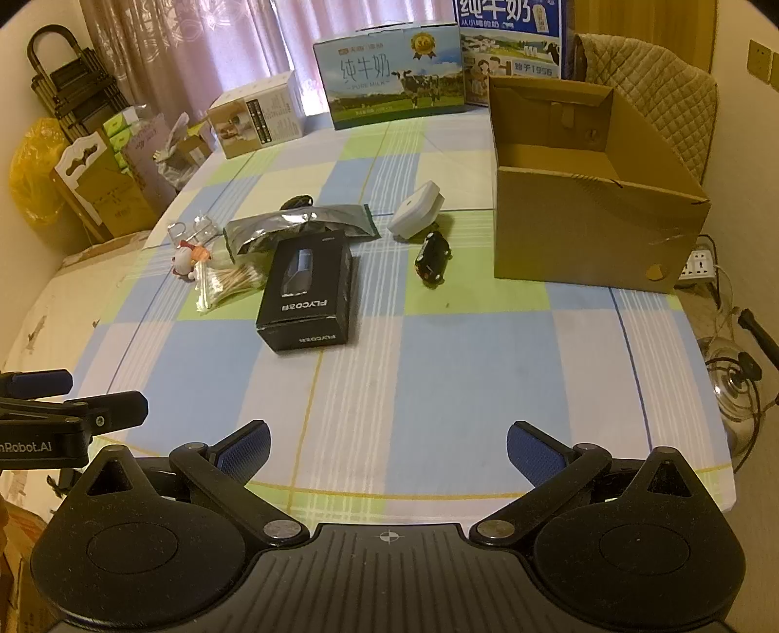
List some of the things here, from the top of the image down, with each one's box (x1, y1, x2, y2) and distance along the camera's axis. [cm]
1. blue milk carton box: [314, 22, 465, 129], 55.4 cm
2. open brown cardboard box: [489, 77, 710, 292], 25.4 cm
3. white plastic device: [389, 181, 444, 240], 37.7 cm
4. black toy car: [415, 230, 451, 286], 36.4 cm
5. black shaver box: [256, 231, 352, 352], 32.4 cm
6. small plush toy: [172, 240, 211, 280], 42.6 cm

